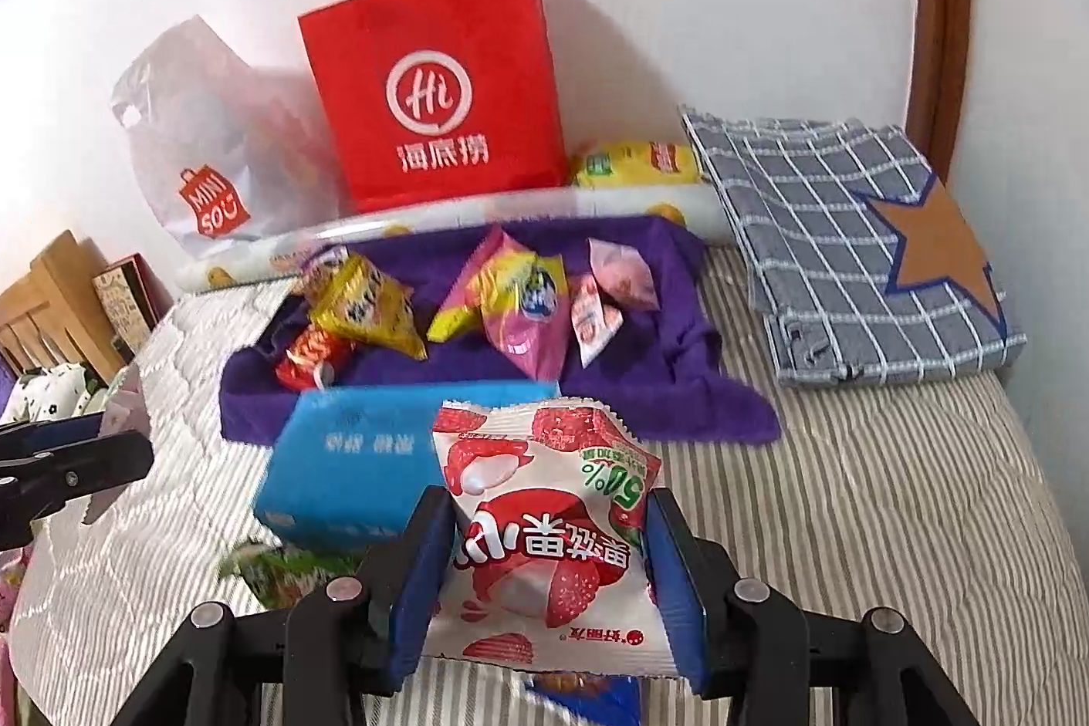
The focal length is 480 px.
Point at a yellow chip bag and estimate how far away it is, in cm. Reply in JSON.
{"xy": [364, 304], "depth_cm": 31.2}
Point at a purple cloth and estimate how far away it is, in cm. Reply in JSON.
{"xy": [698, 401], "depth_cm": 25.3}
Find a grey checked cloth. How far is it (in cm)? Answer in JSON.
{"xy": [793, 186], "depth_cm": 37.1}
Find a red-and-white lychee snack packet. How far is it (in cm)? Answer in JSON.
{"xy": [544, 586], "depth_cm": 9.7}
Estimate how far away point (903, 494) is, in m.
0.220
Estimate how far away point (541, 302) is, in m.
0.307
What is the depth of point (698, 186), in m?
0.398
